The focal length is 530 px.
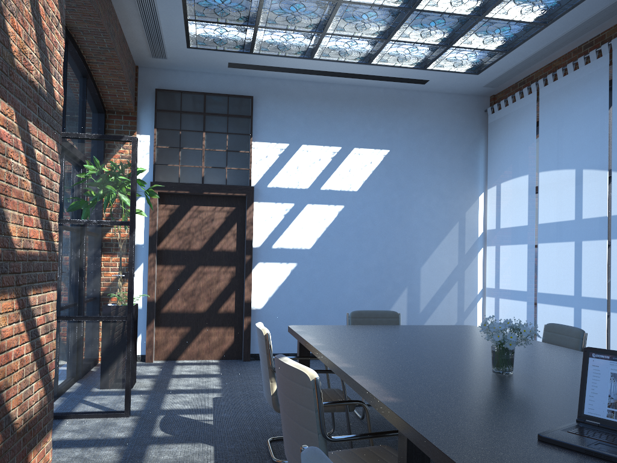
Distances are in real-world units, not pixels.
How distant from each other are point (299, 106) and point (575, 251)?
4.12 metres

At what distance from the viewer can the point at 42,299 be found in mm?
3317

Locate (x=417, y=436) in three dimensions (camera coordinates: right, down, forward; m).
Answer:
(0.37, 0.62, 1.80)

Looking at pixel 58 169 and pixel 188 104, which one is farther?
pixel 188 104

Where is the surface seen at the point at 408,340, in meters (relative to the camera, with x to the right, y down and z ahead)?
(0.75, 0.66, 4.02)

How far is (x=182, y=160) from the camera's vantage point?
7318 mm

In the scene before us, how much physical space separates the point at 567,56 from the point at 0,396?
680 cm

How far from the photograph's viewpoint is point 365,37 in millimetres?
6199

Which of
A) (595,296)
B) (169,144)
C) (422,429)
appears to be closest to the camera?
(422,429)

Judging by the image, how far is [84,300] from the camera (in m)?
4.64

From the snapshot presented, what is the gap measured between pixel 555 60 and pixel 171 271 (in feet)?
18.7

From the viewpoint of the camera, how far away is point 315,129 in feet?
25.3

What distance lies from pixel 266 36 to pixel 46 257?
13.2ft

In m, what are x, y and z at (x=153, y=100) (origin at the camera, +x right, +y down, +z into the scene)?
(-2.12, -2.09, 7.31)

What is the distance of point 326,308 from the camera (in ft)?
25.3

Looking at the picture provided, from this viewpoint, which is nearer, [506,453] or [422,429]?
[506,453]

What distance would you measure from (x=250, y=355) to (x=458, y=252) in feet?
11.4

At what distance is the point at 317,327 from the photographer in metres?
4.70

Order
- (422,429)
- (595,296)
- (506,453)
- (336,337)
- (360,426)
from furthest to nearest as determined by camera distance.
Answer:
1. (595,296)
2. (360,426)
3. (336,337)
4. (422,429)
5. (506,453)

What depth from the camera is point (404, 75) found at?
739cm

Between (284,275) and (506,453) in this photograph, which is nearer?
(506,453)

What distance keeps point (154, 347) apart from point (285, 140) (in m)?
3.42

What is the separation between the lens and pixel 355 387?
257 cm
